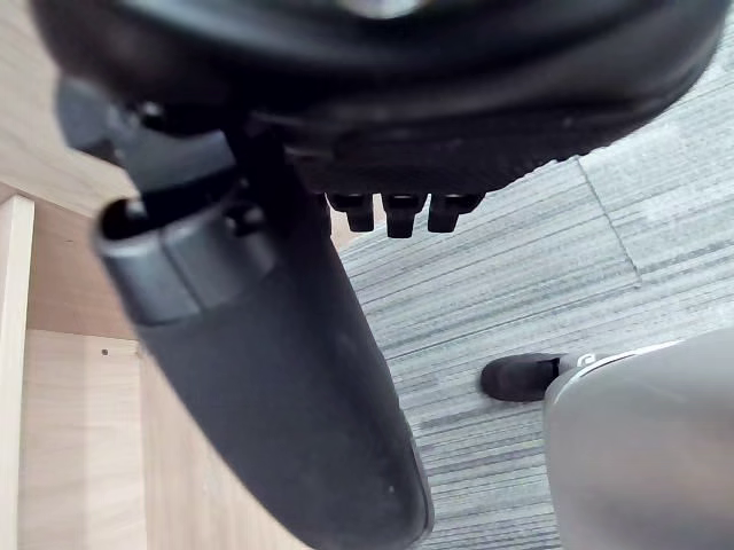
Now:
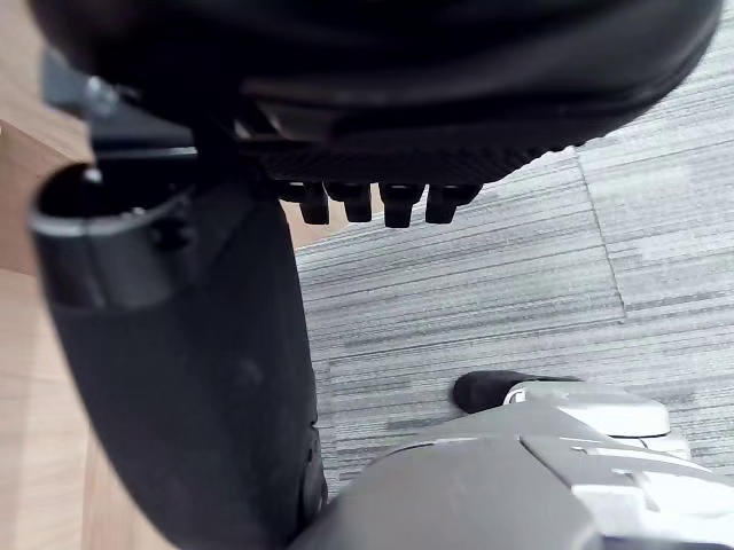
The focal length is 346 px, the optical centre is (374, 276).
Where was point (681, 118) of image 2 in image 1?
hidden
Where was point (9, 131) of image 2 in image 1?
[38, 203]
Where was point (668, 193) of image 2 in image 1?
[660, 152]
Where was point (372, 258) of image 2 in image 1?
[381, 266]
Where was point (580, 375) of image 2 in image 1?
[606, 346]
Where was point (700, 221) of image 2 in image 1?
[698, 174]
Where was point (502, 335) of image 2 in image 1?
[520, 319]
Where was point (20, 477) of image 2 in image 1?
[85, 522]
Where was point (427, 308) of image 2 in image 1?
[441, 305]
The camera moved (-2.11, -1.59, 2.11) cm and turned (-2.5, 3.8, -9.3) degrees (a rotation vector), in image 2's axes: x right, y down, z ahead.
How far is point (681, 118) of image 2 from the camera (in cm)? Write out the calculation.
In image 1: hidden, so can't triangulate
Estimated depth ≈ 56.9 cm
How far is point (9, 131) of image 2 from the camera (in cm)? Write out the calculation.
In image 1: (38, 203)
Lens distortion: too large to triangulate
Estimated depth ≈ 29.8 cm
